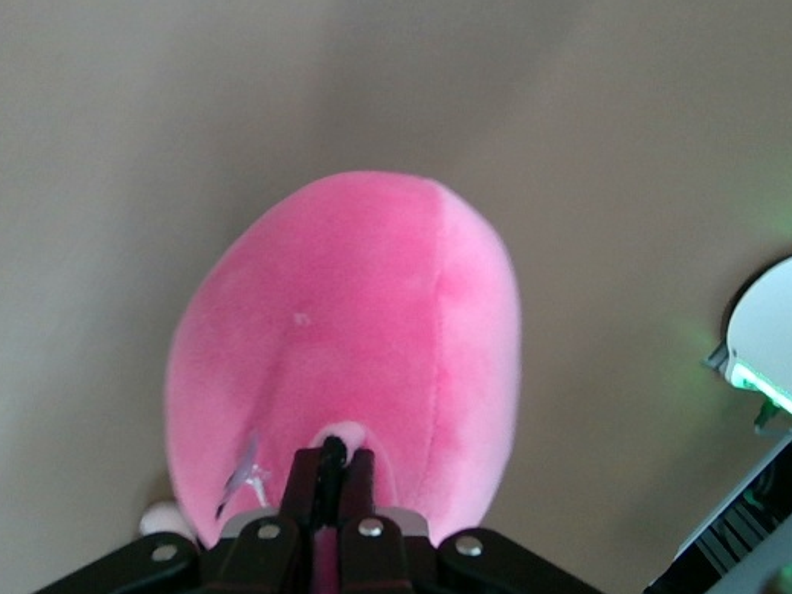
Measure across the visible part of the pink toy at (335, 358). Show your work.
Real size ≈ 11.7 cm
Opposite edges: (169, 359), (517, 357)
Size in pixels = √((517 − 169)² + (359 − 357)²) = 348 px
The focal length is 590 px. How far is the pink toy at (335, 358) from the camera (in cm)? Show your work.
Depth = focal length × real size / size in pixels = 590 × 11.7 / 348 = 19.8 cm
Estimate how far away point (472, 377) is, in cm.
18.3
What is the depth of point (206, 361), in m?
0.18
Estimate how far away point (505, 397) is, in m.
0.19
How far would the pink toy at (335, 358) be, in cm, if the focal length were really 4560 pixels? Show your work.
Depth = focal length × real size / size in pixels = 4560 × 11.7 / 348 = 153.3 cm
